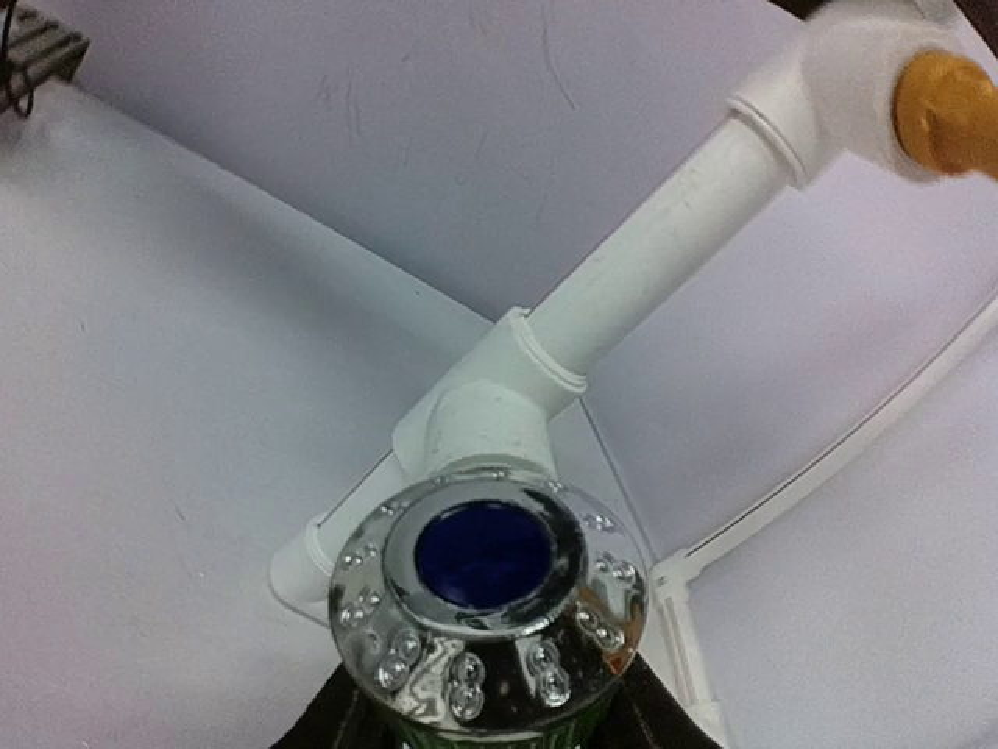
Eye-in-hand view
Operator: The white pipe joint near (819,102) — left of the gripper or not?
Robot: nope
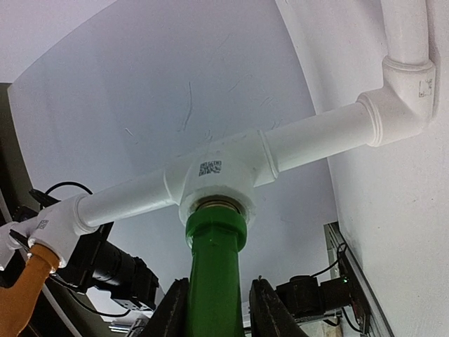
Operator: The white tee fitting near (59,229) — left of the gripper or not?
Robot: yep
